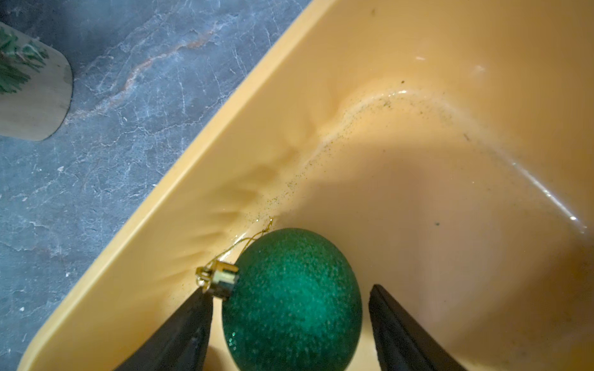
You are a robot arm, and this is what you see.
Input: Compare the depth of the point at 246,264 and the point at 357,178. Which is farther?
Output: point at 357,178
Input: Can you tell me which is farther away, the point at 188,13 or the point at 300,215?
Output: point at 188,13
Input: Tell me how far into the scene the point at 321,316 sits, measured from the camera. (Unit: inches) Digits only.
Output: 2.9
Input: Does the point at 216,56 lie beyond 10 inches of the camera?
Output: Nope
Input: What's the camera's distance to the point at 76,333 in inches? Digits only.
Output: 3.5
